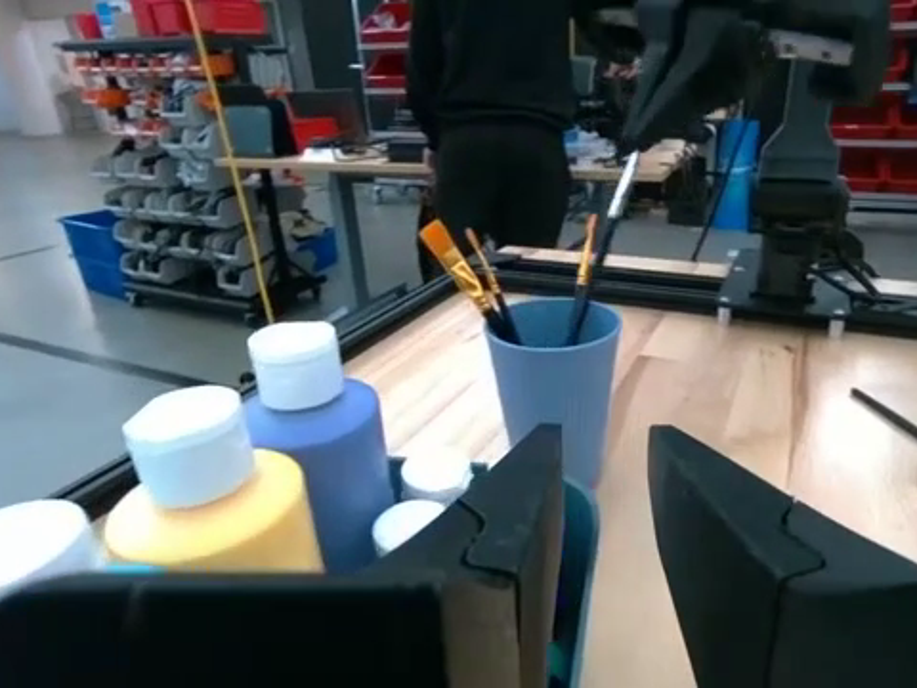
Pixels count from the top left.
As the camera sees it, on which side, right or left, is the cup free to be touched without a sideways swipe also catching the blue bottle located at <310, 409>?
Right.
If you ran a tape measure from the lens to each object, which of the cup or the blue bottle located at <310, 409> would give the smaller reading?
The blue bottle.
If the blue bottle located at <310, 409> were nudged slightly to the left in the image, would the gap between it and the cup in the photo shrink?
No.
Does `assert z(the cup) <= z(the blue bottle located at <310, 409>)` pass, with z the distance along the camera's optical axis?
No.
